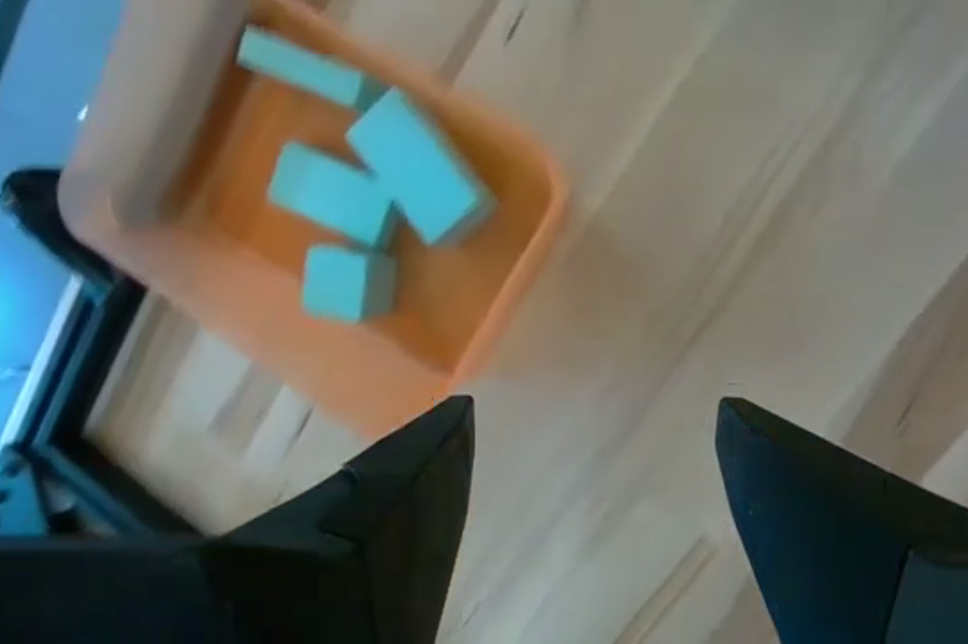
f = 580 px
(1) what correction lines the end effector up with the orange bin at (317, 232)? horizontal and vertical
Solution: left: 127 millimeters; up: 0 millimeters
